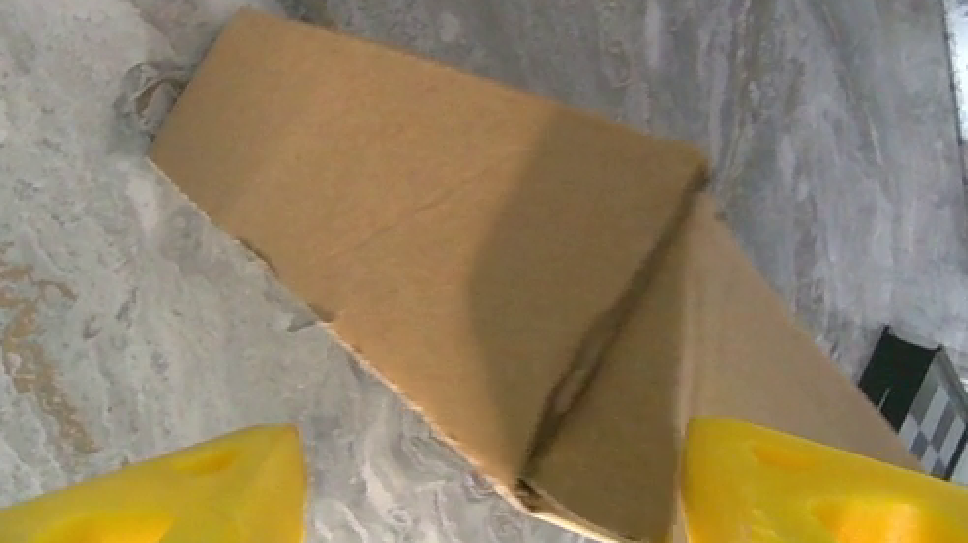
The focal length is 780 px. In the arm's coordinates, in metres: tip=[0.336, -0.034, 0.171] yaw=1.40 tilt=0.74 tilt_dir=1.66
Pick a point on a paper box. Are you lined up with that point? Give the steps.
Paper box: pixel (429, 201)
Where the gripper would land if lowered vertically: (105, 185)
Offset right in the picture ≈ 0.023 m
Offset up in the picture ≈ 0.018 m (as if seen from straight overhead; perspective puts the point's pixel below the landing spot)
Picture right, in the arm's axes = (cos(yaw), sin(yaw)) = (cos(1.40), sin(1.40)) = (0.170, 0.985)
Picture up, in the arm's axes = (-sin(yaw), cos(yaw)) = (-0.985, 0.170)
Move = offset right × picture right + offset up × picture up = 0.023 × (0.170, 0.985) + 0.018 × (-0.985, 0.170) = (-0.014, 0.026) m
Goal = tip + move = (0.336, -0.034) + (-0.014, 0.026) = (0.322, -0.008) m
Length of the move = √((-0.014)² + 0.026²) = 0.030 m
Lined up (within 0.02 m)? 0.030 ≥ 0.02, so no
